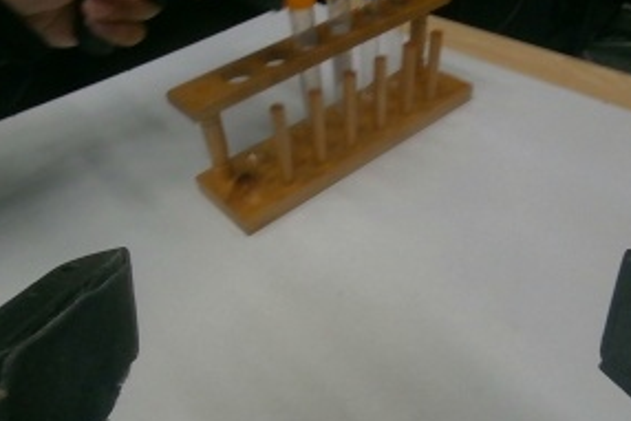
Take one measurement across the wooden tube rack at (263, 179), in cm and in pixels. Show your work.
True size ≈ 19.1 cm
Opposite edges: (212, 160), (437, 62)
Size in the image = √((437 − 212)² + (160 − 62)²) = 245 px
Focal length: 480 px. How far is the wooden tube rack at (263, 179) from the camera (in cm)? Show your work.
Distance from the camera = focal length × true size / size in the image = 480 × 19.1 / 245 = 37.4 cm
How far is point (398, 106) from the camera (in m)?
0.383
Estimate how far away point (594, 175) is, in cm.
33.9
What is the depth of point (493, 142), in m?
0.376
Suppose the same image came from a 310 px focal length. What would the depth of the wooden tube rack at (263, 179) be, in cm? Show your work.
Distance from the camera = focal length × true size / size in the image = 310 × 19.1 / 245 = 24.2 cm
